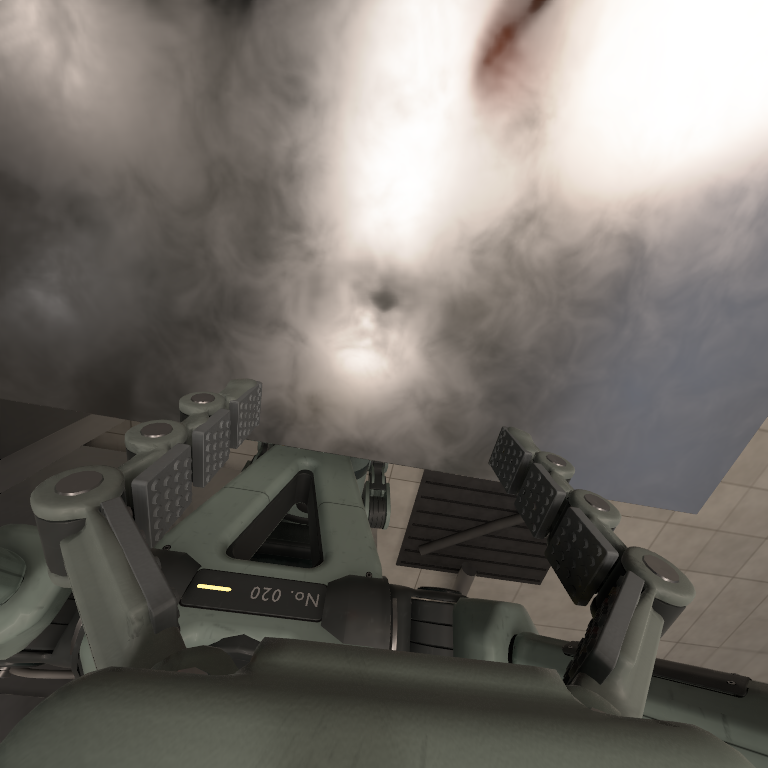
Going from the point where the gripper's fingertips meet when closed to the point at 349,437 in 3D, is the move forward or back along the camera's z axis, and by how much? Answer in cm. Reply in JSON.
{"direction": "forward", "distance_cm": 21.4}

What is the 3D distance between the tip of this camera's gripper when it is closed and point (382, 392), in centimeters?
19.4

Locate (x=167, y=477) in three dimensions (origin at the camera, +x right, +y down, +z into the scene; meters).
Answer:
(-0.057, 0.025, 0.080)

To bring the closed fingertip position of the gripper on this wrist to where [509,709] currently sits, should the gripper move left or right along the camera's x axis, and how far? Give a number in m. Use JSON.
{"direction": "right", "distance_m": 0.016}

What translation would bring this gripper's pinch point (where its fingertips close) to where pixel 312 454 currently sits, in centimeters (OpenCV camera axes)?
(-13.5, 11.5, 42.7)

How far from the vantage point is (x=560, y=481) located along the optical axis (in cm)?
11.1

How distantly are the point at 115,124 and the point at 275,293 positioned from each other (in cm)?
17.9

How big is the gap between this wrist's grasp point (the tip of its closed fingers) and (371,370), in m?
0.188

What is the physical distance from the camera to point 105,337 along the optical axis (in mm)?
316

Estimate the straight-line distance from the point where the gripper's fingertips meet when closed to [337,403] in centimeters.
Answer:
20.4

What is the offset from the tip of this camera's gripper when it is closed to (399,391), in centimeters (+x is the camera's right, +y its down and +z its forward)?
(1.9, -1.1, 19.4)

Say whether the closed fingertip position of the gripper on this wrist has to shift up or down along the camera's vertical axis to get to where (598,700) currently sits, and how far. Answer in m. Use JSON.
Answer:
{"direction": "down", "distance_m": 0.032}

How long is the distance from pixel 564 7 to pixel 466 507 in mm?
1606

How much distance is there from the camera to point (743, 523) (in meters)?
1.607

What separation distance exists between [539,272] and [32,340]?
0.526 m

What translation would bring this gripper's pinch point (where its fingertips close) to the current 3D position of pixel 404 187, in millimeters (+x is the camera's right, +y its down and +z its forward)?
(20, -197, 124)

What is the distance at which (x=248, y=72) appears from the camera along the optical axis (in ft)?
0.797

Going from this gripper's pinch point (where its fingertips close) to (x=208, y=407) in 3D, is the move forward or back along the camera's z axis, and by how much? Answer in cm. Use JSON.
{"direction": "back", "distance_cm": 4.0}

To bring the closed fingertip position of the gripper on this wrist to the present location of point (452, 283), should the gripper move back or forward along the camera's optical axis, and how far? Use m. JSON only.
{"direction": "forward", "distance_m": 0.153}

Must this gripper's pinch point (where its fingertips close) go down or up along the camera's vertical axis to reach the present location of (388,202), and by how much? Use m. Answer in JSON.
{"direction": "up", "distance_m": 0.186}
